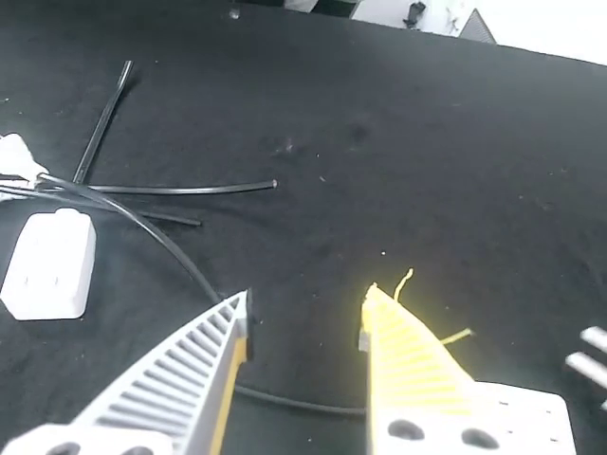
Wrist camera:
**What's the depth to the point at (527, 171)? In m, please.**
0.335

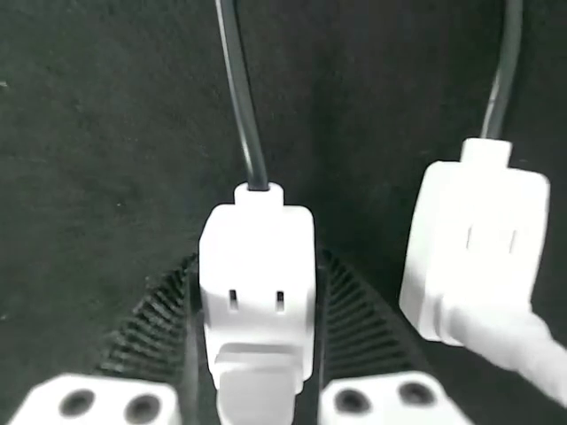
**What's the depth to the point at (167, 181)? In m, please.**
0.123

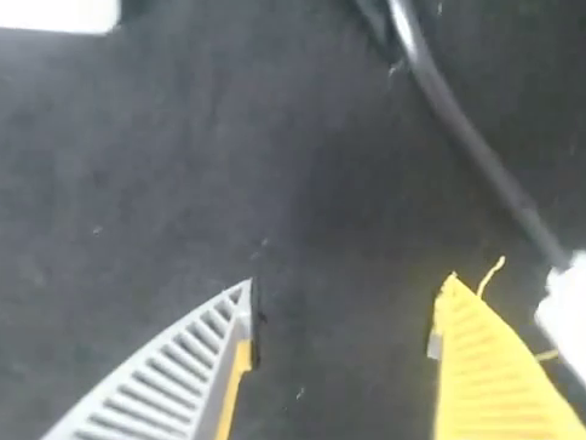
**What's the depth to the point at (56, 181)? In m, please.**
0.140

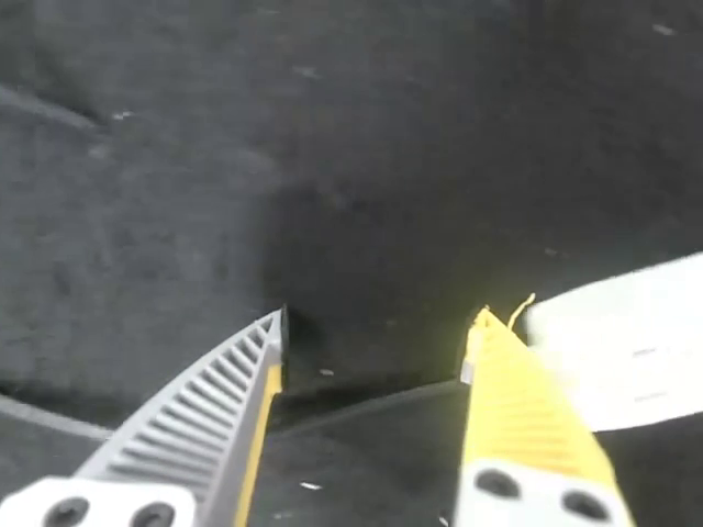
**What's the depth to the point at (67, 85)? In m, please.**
0.110

